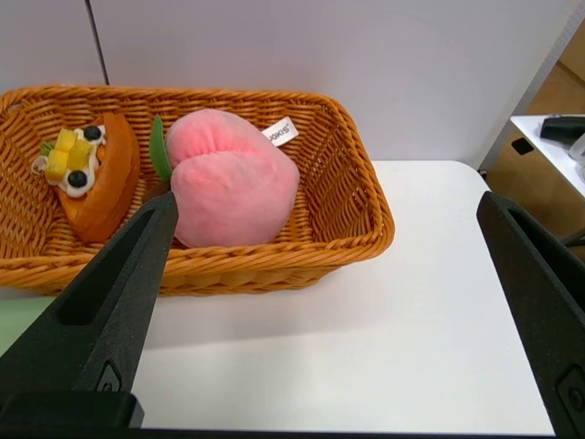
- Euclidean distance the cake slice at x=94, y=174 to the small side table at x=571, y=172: 99.7 cm.
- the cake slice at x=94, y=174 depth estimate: 30.0 cm.
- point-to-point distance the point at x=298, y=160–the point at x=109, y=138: 17.2 cm.
